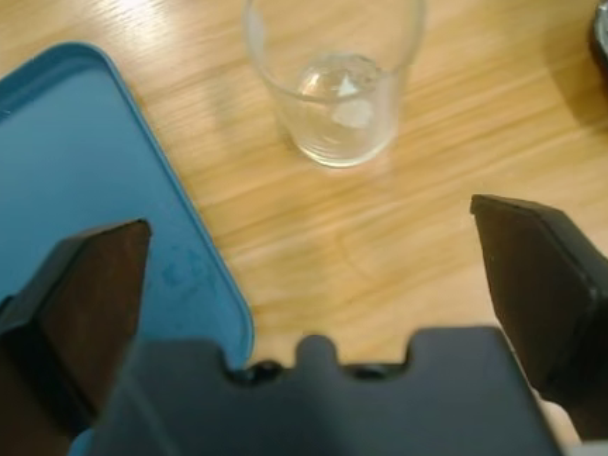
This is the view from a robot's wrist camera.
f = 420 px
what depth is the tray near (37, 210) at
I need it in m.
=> Depth: 0.260m.
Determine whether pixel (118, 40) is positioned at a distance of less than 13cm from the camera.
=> No
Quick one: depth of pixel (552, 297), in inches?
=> That's 3.2in.
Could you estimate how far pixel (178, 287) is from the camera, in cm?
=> The depth is 23.6cm.
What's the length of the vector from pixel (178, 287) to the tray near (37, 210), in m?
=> About 0.105m apart.
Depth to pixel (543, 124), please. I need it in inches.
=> Maybe 8.9in.
